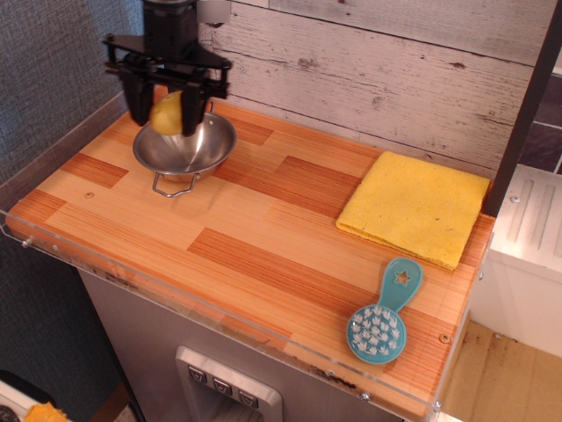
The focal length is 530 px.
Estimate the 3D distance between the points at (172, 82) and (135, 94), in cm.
3.1
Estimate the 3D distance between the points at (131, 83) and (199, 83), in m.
0.056
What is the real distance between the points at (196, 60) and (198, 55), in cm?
0.8
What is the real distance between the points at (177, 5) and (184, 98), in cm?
7.2
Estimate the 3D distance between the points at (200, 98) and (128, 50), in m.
0.064
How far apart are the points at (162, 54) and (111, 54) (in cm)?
4.9
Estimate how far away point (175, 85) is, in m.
0.423
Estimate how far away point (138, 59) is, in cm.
42.0
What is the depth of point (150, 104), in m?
0.457
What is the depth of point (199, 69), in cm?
41.7
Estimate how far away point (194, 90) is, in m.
0.412
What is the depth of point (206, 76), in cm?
41.7
